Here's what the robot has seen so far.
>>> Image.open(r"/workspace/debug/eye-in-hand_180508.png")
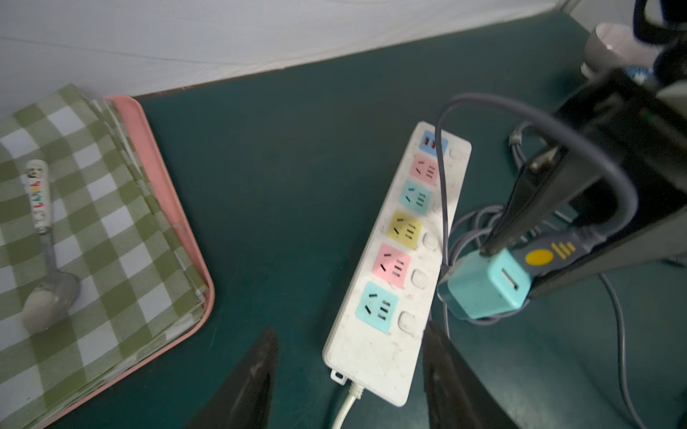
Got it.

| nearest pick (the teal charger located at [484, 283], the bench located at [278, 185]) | The teal charger. |
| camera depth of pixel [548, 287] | 0.137 metres. |
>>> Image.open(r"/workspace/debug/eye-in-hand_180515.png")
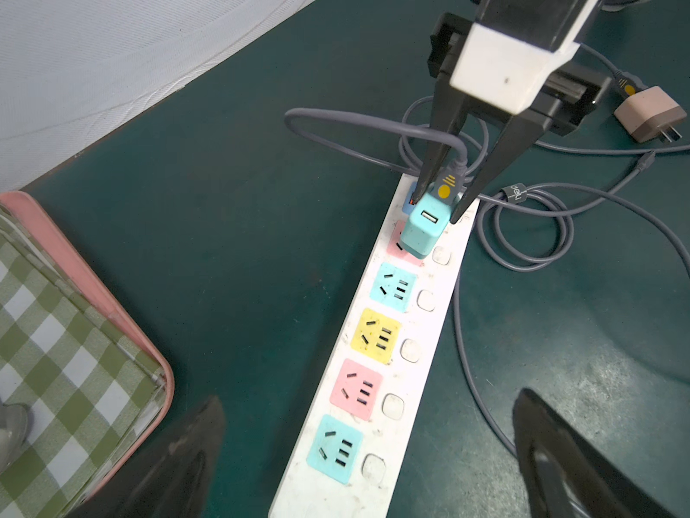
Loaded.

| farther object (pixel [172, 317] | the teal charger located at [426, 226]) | Pixel [172, 317]. |
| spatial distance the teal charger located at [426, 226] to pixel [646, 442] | 0.249 metres. |
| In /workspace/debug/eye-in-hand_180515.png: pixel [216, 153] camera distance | 0.347 metres. |
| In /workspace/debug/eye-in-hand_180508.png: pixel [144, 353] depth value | 0.212 metres. |
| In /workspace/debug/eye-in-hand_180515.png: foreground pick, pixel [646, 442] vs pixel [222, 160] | Pixel [646, 442]. |
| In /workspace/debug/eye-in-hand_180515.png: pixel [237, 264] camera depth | 0.304 metres. |
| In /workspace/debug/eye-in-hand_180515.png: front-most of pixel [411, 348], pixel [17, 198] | Pixel [411, 348]. |
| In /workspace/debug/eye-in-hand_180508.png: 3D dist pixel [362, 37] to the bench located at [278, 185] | 0.314 metres. |
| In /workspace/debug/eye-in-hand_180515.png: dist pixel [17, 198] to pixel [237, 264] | 0.264 metres. |
